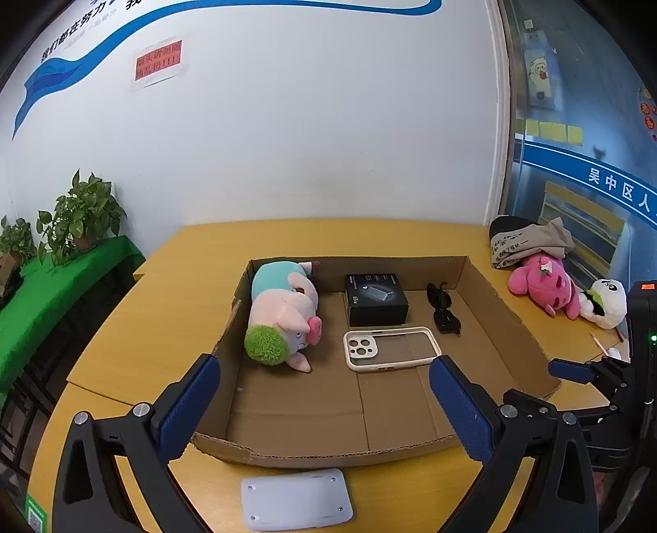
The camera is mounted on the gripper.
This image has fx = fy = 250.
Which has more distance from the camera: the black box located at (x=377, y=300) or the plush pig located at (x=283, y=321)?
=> the black box
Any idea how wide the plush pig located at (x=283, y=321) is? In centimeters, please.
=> 9.5 centimetres
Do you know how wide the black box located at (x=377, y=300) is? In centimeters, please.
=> 10.2 centimetres
